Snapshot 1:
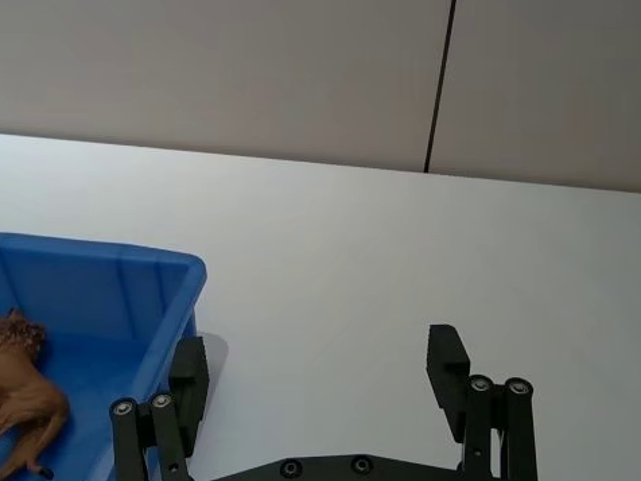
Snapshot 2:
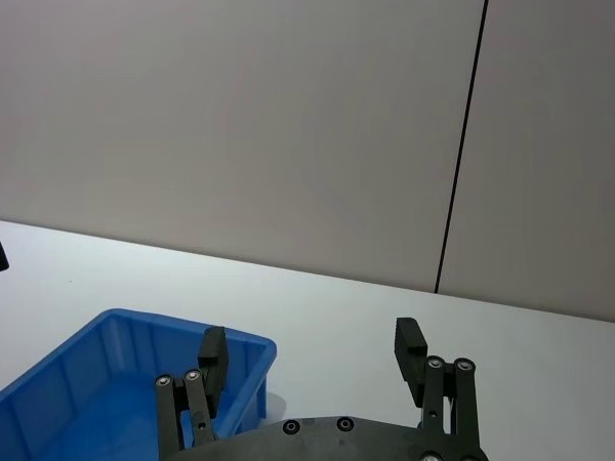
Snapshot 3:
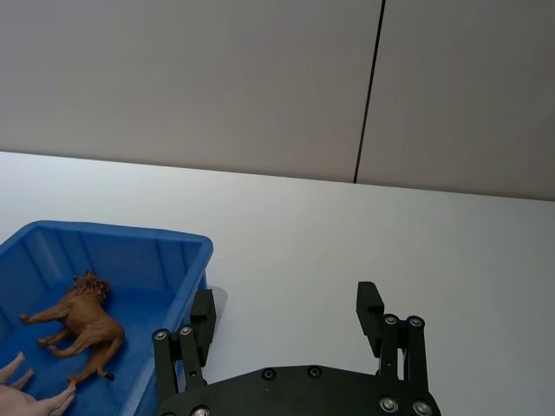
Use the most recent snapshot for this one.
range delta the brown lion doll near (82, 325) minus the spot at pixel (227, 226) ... -15.4 cm
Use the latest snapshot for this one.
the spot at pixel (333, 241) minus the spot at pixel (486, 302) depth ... 7.3 cm
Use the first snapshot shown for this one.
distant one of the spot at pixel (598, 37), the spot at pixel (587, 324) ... the spot at pixel (598, 37)
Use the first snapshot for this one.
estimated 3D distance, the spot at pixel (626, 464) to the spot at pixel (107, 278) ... 30.7 cm
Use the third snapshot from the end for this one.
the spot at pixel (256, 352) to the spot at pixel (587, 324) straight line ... 22.9 cm
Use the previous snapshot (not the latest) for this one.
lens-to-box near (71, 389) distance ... 34.2 cm
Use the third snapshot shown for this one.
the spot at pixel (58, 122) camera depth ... 54.7 cm
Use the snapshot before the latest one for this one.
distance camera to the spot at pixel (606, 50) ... 40.5 cm
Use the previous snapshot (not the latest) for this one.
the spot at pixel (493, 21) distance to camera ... 42.5 cm
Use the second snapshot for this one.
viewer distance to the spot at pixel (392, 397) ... 39.3 cm
